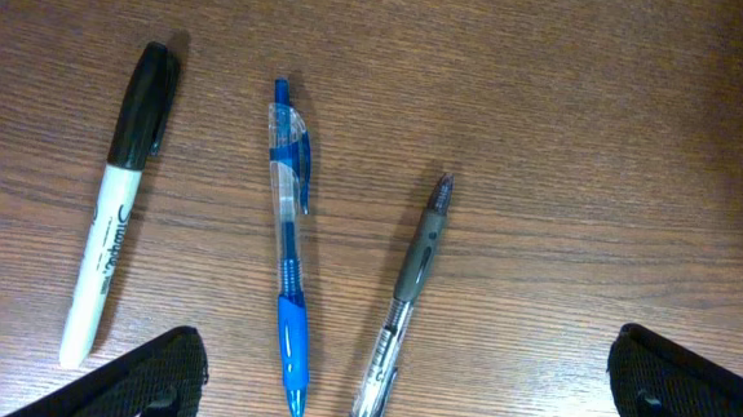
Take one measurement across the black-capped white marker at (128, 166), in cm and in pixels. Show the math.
Real size: about 13.5 cm
Endpoints: (72, 367), (163, 45)
Size in pixels = sqrt((163 - 72)^2 + (367 - 45)^2) = 335 px
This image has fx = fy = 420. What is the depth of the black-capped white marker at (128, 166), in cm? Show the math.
Distance from the camera = focal length * real size / size in pixels = 420 * 13.5 / 335 = 16.9 cm
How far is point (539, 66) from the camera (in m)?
0.18
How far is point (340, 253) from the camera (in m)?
0.18
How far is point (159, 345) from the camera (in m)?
0.08
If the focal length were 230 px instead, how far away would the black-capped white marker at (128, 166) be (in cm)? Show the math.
Distance from the camera = focal length * real size / size in pixels = 230 * 13.5 / 335 = 9.3 cm
